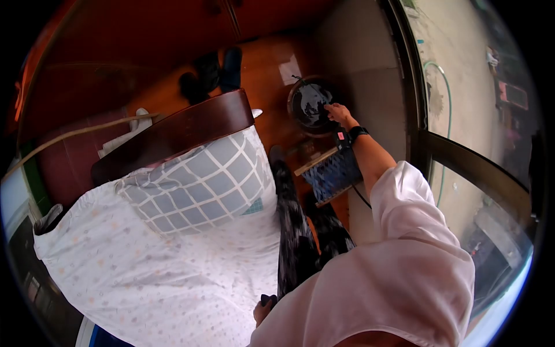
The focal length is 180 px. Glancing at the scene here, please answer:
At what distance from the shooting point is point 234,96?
399 millimetres

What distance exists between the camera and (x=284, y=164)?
1.021 m

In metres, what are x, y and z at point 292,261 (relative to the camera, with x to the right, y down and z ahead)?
(0.063, 0.271, 0.515)

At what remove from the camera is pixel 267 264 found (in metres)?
0.900

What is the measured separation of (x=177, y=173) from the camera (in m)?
0.472

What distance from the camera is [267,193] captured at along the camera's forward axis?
740 millimetres

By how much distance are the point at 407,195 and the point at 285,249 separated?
0.426 m

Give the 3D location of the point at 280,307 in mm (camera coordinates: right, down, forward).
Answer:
(17, 261, 281)

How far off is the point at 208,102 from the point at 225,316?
1.221 meters

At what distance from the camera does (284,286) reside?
1.550 feet

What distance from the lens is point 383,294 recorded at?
0.482 ft

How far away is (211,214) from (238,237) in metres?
0.258

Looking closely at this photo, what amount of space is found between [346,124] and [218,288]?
1058 millimetres

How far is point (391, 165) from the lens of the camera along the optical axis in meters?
0.301

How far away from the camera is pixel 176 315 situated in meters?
0.558

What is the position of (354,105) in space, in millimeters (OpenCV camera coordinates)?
(340, -287, 637)

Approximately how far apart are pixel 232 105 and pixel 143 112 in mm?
820

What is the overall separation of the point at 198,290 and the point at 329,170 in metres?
0.920
